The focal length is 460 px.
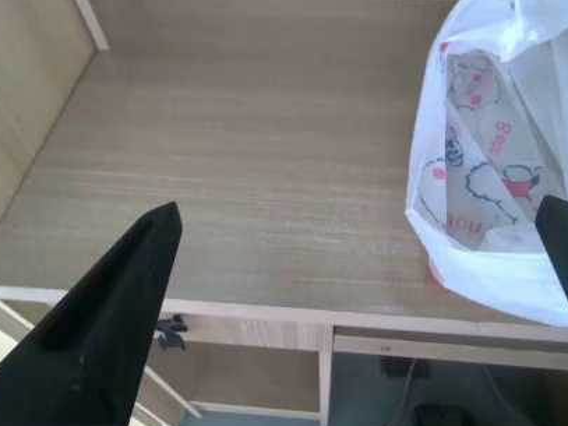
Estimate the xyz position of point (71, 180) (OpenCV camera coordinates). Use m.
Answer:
(-0.202, -0.030, 0.456)

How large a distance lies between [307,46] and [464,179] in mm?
264

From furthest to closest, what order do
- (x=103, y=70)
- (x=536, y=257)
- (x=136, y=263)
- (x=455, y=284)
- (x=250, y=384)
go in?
1. (x=250, y=384)
2. (x=103, y=70)
3. (x=455, y=284)
4. (x=536, y=257)
5. (x=136, y=263)

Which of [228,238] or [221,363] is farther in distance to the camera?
[221,363]

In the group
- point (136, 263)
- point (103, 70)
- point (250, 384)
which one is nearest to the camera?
point (136, 263)

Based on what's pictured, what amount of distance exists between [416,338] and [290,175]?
0.664ft

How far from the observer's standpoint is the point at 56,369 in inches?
2.94

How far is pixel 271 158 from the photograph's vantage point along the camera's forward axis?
46.1cm

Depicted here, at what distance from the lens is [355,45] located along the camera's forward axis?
0.56 m

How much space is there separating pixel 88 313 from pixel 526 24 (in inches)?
20.24

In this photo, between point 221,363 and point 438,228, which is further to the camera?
point 221,363

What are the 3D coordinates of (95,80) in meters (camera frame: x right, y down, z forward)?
(-0.212, -0.149, 0.542)

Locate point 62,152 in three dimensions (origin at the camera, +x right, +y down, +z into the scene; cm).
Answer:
(-22.1, -5.9, 47.7)

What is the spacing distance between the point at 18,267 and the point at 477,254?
370mm

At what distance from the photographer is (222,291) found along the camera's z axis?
377 millimetres

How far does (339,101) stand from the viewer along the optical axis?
506 mm

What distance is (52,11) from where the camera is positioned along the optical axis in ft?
1.62

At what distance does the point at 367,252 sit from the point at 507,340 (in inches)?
6.61

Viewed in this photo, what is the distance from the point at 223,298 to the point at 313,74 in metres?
0.29

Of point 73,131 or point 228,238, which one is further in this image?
point 73,131

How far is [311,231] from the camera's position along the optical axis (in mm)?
407

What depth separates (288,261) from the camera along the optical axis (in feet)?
1.28

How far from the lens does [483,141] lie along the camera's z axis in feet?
1.48
